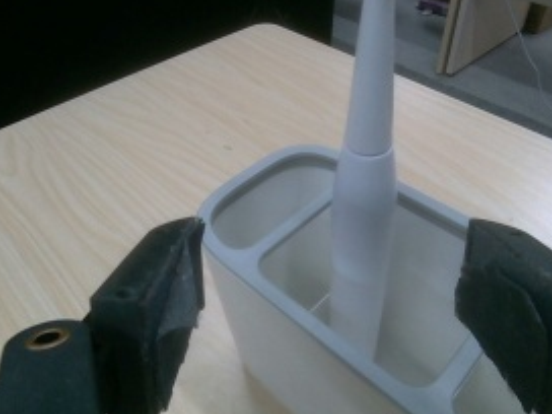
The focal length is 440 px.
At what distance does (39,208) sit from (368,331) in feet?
0.925

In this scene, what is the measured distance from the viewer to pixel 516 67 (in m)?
1.884

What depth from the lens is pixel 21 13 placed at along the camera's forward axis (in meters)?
0.657

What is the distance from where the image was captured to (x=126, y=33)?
803 millimetres

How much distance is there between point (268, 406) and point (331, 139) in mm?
236

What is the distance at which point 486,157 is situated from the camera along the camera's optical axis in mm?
363

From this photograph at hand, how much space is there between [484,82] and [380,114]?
6.403ft

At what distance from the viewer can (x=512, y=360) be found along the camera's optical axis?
0.258ft

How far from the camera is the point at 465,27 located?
1750 mm

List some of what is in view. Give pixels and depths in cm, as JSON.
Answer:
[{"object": "white toothbrush", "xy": [364, 177], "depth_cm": 14.3}]

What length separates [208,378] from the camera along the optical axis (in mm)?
244

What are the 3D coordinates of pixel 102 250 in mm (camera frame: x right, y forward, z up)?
(-123, 317, -31)

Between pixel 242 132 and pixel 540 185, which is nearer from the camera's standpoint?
pixel 540 185

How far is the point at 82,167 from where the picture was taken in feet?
1.270

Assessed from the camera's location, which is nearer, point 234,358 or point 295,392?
point 295,392

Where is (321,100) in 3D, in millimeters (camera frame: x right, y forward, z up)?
(45, 434, 104)

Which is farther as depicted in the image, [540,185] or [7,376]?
[540,185]

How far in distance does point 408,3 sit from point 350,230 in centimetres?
261.9
